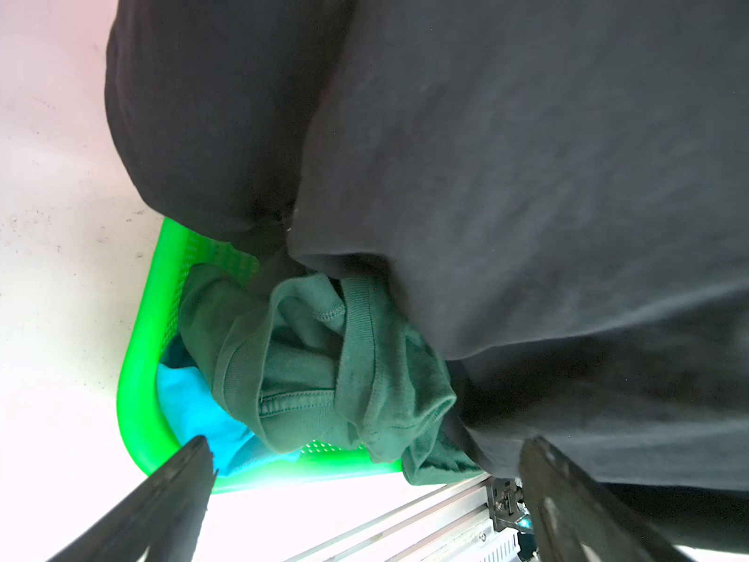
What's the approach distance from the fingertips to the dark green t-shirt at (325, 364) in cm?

8.6cm

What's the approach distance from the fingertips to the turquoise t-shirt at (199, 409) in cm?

8.5cm

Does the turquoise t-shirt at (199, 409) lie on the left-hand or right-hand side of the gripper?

Left

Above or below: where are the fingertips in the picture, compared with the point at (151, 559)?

Above

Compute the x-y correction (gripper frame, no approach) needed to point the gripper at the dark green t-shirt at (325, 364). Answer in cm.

Left: 2.3cm, down: 4.3cm

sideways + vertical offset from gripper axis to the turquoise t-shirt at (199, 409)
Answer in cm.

Left: 10.8cm, down: 7.8cm

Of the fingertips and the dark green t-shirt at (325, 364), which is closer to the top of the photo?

The dark green t-shirt at (325, 364)

